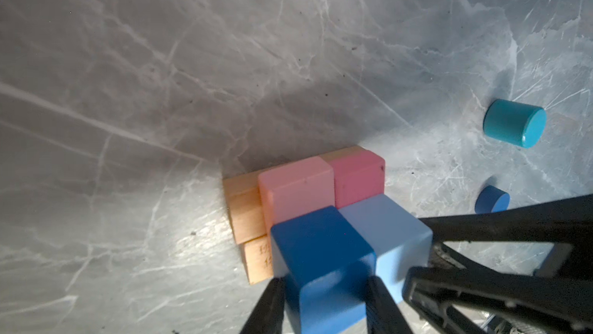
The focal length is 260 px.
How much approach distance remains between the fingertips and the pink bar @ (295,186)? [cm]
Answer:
2.4
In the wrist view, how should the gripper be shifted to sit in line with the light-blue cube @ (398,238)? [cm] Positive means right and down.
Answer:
(+2.9, -1.2)
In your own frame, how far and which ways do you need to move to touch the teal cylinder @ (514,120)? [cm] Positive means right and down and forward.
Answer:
(+14.2, -1.6, +11.7)
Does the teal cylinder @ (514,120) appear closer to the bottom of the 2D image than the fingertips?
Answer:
no
